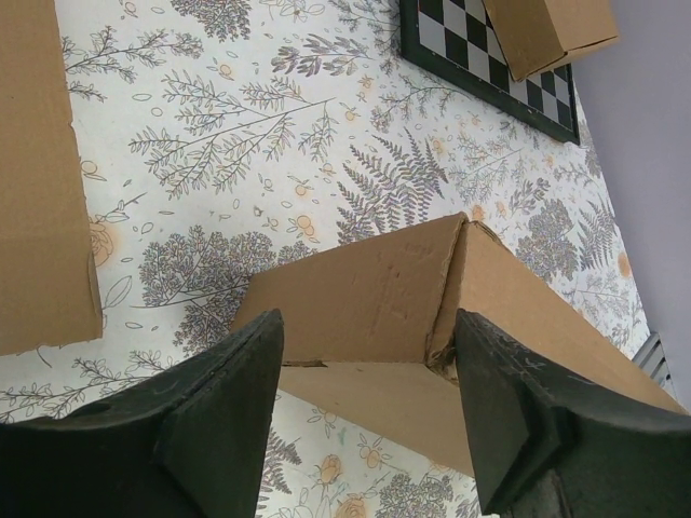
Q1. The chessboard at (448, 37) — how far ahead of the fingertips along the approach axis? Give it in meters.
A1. 0.390 m

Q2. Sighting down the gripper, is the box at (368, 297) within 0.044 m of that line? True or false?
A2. True

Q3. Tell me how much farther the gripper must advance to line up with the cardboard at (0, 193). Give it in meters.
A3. 0.089 m

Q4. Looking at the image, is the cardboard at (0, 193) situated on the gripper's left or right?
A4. Left

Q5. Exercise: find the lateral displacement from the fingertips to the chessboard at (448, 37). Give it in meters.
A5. Right 0.074 m

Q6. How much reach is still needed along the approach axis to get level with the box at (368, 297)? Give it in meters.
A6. 0.032 m

